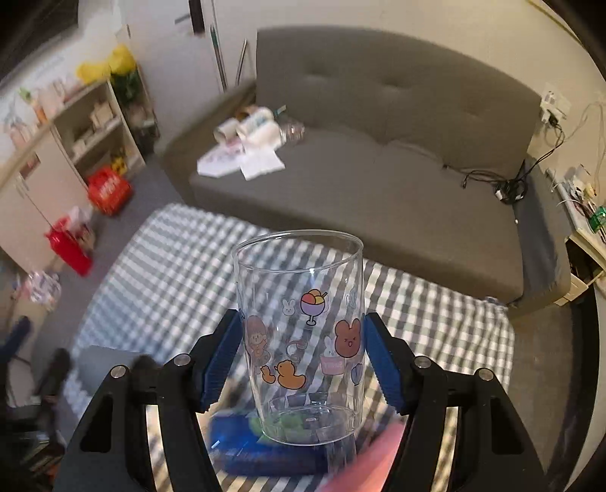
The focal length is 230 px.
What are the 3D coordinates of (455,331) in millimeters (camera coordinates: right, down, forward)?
(174, 88, 214)

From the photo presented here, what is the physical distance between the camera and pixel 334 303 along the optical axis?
9.7 cm

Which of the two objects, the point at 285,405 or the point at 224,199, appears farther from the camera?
the point at 224,199

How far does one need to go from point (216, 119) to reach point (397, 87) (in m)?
0.693

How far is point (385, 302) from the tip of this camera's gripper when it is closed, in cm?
14.7

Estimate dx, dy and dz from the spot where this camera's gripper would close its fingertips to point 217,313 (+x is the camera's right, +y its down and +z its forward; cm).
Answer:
(-9.7, 3.1, 11.8)

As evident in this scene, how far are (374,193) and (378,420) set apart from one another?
0.580 meters

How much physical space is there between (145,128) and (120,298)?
6.064 ft

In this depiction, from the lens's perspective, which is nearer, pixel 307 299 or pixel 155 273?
pixel 307 299

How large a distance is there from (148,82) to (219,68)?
36.40 inches

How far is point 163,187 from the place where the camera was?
1.201m

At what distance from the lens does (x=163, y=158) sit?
657 mm

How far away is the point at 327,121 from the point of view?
32.87 inches

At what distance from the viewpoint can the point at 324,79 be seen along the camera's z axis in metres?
0.707

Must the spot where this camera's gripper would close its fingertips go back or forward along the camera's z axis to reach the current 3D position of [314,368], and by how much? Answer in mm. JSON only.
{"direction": "back", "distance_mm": 35}

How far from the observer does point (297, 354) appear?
94mm

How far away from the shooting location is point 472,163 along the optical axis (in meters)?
0.657

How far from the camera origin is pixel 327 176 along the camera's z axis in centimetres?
67.4

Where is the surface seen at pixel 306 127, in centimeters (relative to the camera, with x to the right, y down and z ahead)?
(1.5, -51.0, 84.6)

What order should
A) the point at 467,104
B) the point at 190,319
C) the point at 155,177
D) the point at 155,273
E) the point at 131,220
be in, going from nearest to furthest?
the point at 190,319
the point at 155,273
the point at 467,104
the point at 131,220
the point at 155,177

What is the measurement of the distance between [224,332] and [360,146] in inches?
32.61

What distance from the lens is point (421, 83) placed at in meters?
0.564

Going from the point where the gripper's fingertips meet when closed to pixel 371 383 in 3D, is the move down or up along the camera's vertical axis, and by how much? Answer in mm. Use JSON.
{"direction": "down", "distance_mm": 90}

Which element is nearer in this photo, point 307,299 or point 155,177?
point 307,299

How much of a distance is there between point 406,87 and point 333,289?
33.59 inches

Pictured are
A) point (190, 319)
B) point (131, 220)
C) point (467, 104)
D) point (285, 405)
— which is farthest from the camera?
point (131, 220)

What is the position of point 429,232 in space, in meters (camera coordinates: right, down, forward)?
(0.335, -0.057, 0.552)
